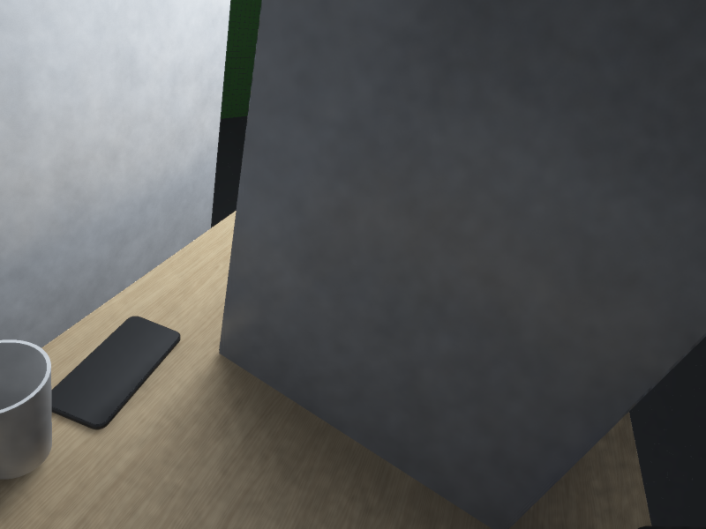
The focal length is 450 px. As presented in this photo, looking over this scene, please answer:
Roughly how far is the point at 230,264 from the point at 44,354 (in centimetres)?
18.8

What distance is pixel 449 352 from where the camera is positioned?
16.39 inches

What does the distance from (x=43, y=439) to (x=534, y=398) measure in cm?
44.3

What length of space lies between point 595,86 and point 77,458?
0.54 meters

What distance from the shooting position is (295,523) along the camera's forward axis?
1.469ft

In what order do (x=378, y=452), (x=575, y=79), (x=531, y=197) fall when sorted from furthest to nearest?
(x=378, y=452) → (x=531, y=197) → (x=575, y=79)

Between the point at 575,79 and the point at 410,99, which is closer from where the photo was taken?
the point at 575,79

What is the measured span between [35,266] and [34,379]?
11.55 inches

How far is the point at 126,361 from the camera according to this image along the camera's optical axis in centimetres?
53.3

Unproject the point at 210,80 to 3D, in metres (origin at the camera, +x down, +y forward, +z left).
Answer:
(-0.343, 0.845, 0.265)

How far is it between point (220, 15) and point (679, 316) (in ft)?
2.67

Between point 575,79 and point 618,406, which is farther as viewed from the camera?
point 618,406

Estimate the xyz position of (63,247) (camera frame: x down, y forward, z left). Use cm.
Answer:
(-2.6, 67.7, 43.3)

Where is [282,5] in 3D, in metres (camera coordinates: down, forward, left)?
(-0.197, 0.345, 0.053)

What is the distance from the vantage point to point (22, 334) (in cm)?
67.3

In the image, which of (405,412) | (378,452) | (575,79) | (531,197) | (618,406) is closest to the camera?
(575,79)

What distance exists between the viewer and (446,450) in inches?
18.66

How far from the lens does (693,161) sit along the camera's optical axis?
0.890 feet

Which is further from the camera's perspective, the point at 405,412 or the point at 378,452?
the point at 378,452

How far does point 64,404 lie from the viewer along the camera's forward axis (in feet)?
1.56

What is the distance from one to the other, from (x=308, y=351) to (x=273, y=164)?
0.21m

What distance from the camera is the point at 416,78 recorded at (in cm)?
32.4

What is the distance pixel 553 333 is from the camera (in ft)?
1.18
